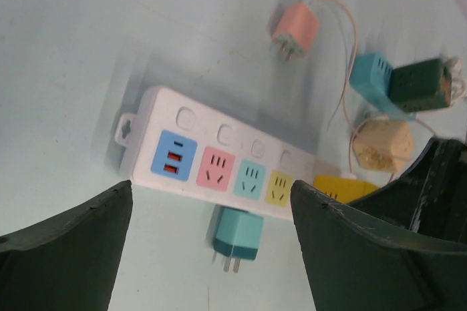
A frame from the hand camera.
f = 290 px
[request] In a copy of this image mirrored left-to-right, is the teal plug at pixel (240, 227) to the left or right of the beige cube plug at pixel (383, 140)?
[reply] right
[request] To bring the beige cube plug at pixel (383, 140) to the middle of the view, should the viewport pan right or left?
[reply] right
